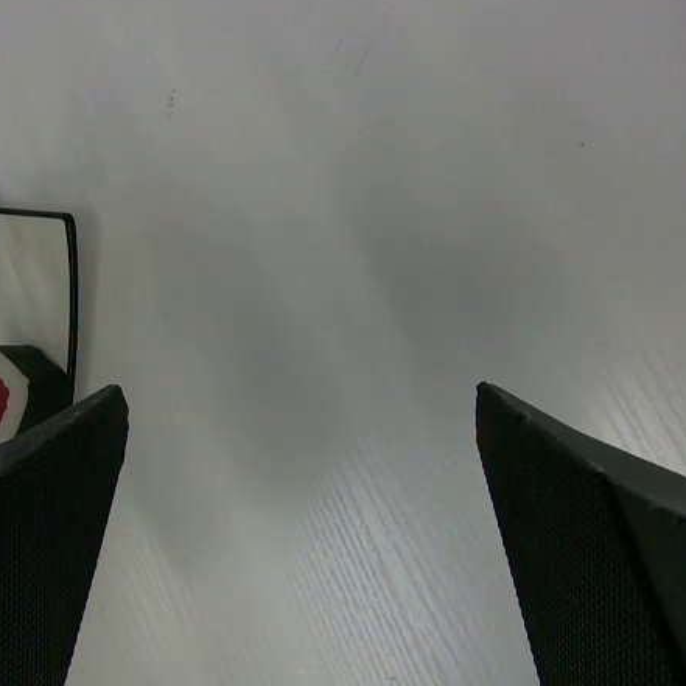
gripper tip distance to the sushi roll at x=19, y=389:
17.8cm.
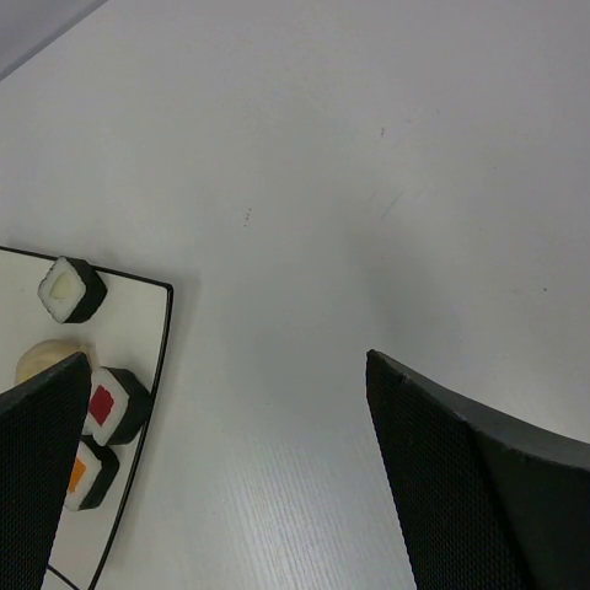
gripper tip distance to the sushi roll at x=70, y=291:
23.8cm.
